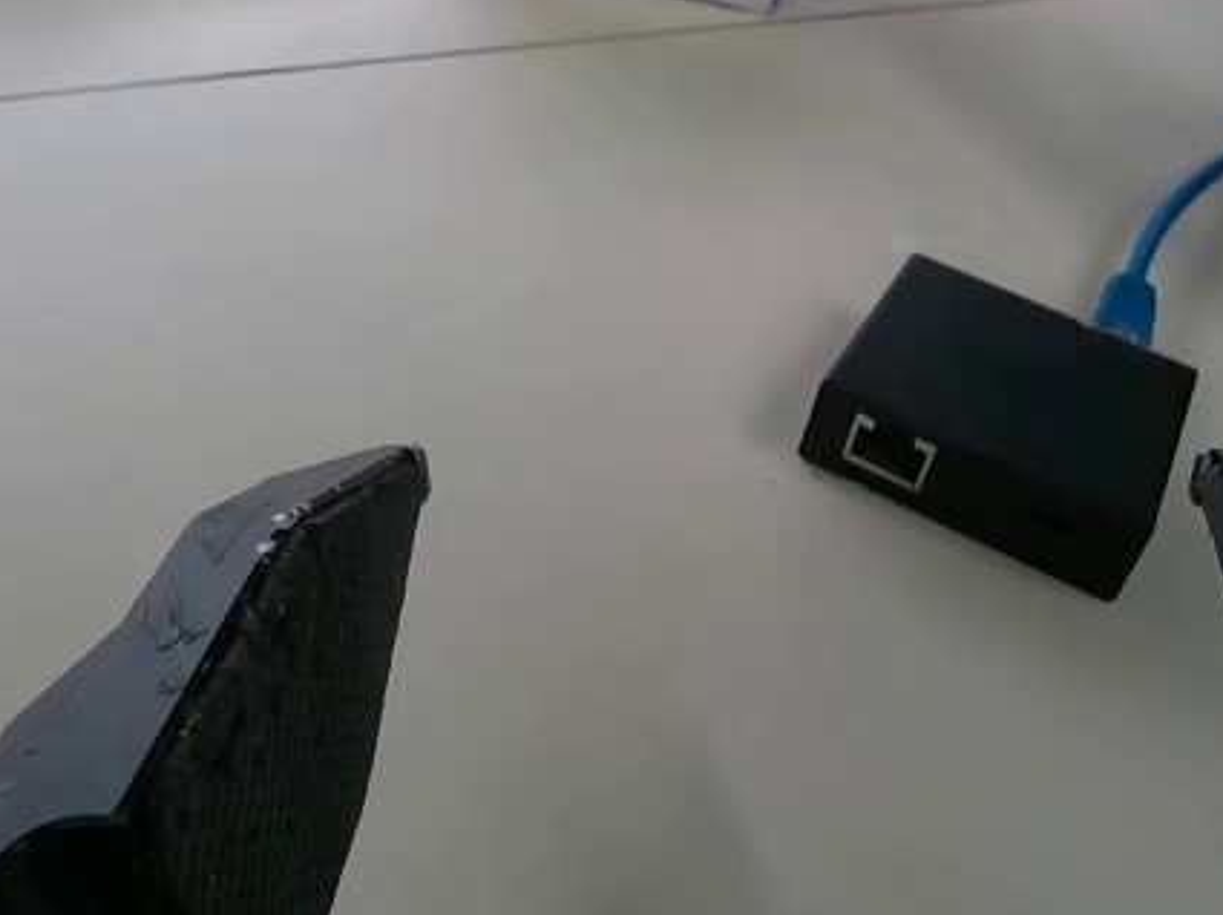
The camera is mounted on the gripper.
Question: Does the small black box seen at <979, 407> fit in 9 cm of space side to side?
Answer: yes

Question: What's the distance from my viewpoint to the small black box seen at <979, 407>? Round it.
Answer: Depth: 0.18 m.

